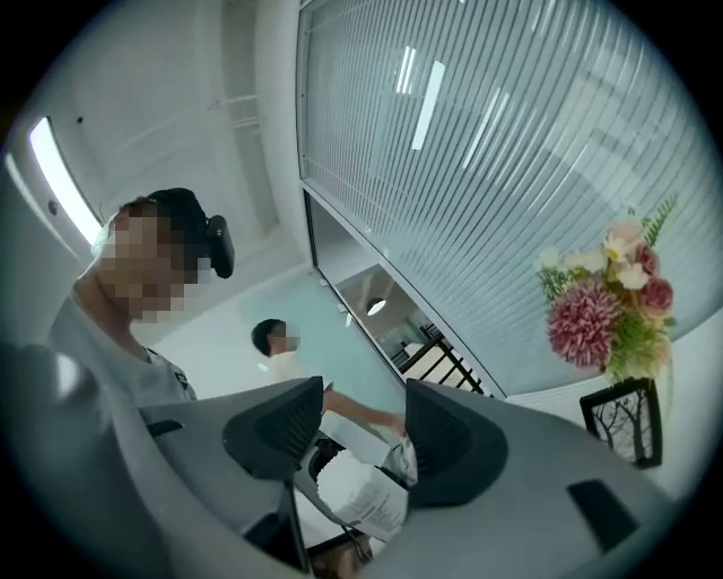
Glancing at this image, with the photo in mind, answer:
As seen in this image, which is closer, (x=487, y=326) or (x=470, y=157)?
(x=470, y=157)

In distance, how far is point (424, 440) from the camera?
7.5cm

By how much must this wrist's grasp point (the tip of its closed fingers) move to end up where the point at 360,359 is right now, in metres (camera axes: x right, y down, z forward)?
(0.003, 0.492, 1.296)

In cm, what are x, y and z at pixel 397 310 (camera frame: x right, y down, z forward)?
(85.2, 36.6, 400.6)

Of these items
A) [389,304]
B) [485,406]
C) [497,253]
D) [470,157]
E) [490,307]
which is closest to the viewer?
[485,406]

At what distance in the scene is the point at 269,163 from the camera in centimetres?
146.3

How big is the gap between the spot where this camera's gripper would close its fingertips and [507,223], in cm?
43.5

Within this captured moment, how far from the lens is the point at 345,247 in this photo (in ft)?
6.046

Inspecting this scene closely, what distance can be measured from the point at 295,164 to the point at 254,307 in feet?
4.226

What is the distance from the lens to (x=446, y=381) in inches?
75.67

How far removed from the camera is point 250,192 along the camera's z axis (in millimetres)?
1658

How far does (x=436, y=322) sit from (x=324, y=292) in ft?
4.089

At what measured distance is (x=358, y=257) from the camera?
2.078m

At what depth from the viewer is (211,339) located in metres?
1.267

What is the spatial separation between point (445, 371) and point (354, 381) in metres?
1.365

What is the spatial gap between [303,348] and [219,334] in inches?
33.06

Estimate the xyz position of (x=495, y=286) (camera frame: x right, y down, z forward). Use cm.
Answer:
(35.4, -2.2, 38.2)

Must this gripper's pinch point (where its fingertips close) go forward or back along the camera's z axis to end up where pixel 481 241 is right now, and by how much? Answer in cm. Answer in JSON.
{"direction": "forward", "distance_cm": 25.8}

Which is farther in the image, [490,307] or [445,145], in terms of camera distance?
[490,307]

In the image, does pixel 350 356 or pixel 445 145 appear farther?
pixel 350 356

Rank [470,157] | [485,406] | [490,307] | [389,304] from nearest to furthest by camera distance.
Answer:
1. [485,406]
2. [470,157]
3. [490,307]
4. [389,304]

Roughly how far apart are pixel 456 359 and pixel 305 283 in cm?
203.0

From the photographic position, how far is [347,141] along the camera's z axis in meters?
0.558

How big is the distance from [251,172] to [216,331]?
1770 mm

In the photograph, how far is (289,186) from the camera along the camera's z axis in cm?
120.8

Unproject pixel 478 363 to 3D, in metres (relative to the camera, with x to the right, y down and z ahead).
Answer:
(0.416, 0.243, 0.513)

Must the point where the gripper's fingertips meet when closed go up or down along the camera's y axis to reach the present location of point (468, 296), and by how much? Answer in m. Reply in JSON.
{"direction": "up", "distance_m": 0.048}
